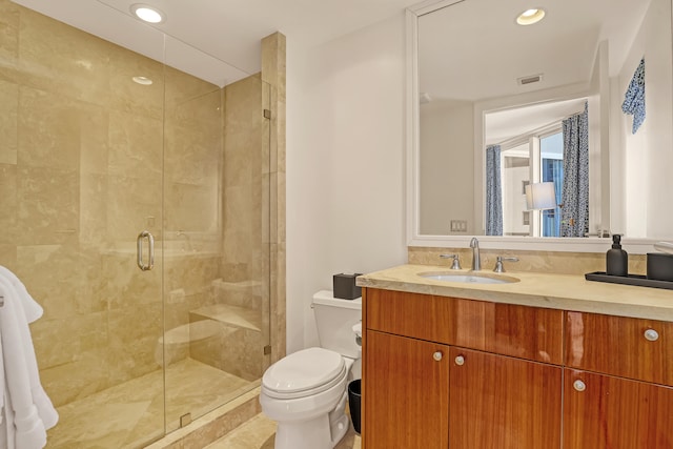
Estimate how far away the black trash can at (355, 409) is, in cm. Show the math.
Edges: (354, 379), (355, 432)
Actual size ≈ 28.0 cm
Size in the image = sqrt((355 - 354)^2 + (432 - 379)^2) = 53 px
Focal length ≈ 320 px
Distance = focal length * actual size / size in the image = 320 * 28.0 / 53 = 169.1 cm
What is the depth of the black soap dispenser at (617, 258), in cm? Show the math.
Edges: (616, 233), (616, 276)
Actual size ≈ 16.4 cm
Size in the image = 276 - 233 = 43 px
Distance = focal length * actual size / size in the image = 320 * 16.4 / 43 = 122.0 cm
